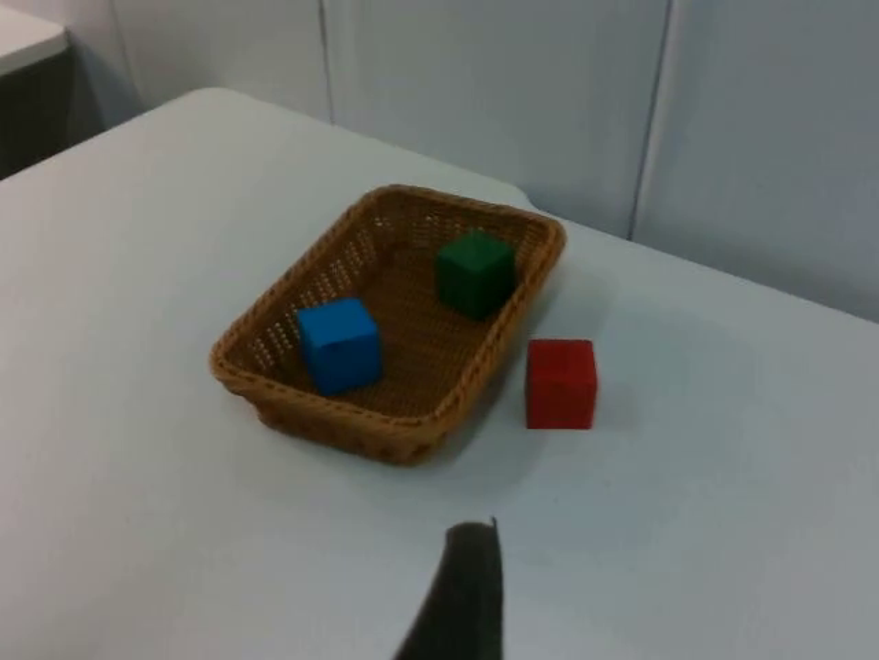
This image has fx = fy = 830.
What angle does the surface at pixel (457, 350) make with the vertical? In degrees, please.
89
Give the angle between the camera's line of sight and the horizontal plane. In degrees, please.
40
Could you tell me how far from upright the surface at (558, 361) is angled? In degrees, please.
89
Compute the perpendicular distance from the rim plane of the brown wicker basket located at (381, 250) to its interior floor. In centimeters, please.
5.6
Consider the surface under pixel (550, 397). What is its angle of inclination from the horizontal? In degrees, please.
88
